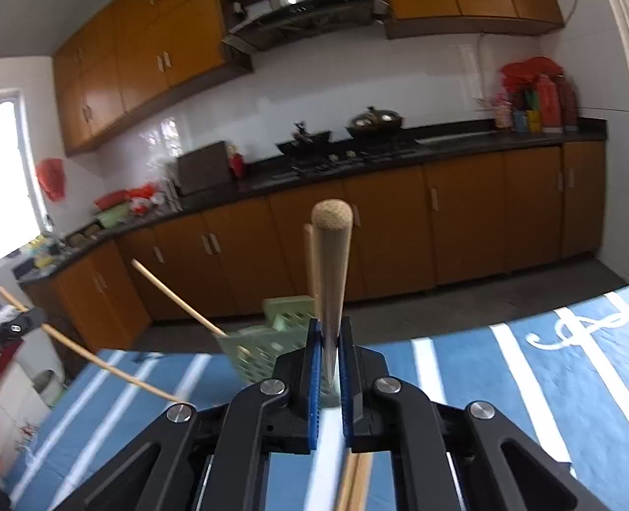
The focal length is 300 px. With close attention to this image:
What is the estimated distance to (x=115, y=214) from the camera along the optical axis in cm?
197.7

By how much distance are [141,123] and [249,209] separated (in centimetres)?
142.8

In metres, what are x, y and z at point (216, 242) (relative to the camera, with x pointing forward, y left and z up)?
(1.612, 0.540, 0.071)

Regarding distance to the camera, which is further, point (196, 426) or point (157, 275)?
point (157, 275)

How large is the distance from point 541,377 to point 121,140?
2.87 m

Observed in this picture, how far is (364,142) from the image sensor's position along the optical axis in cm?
154.2

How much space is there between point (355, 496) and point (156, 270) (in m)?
1.88

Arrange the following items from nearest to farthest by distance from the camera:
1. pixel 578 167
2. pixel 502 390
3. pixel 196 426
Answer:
pixel 196 426
pixel 502 390
pixel 578 167

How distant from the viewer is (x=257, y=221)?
1526mm

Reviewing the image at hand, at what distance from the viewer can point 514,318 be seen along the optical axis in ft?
3.94

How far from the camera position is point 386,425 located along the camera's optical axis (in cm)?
6.3

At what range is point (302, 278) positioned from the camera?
1.63 meters

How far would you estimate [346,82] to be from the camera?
5.515 ft

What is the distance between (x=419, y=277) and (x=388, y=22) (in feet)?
4.83

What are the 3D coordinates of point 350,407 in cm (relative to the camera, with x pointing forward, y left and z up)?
(6.8, -0.8, -3.8)

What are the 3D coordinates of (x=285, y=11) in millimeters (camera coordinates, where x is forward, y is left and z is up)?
(1155, 164, 1228)

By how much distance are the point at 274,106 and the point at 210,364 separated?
1752 mm

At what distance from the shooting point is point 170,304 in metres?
1.88

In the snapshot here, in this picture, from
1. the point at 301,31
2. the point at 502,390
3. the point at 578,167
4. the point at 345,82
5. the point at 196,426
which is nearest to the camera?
the point at 196,426

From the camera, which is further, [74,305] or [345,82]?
[345,82]

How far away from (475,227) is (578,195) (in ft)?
2.26

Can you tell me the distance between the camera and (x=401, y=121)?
4.719 feet

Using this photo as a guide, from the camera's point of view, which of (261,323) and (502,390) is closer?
(502,390)
